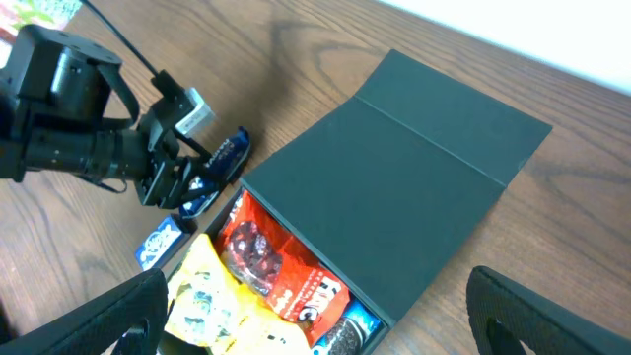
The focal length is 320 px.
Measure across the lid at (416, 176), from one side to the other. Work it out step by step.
Real size ≈ 20.3 cm
Edges: (342, 105), (472, 229)
Size in the image = √((472 − 342)² + (229 − 105)²) = 180 px
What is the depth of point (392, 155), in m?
0.349
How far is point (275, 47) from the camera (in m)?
0.477
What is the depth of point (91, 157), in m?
0.306
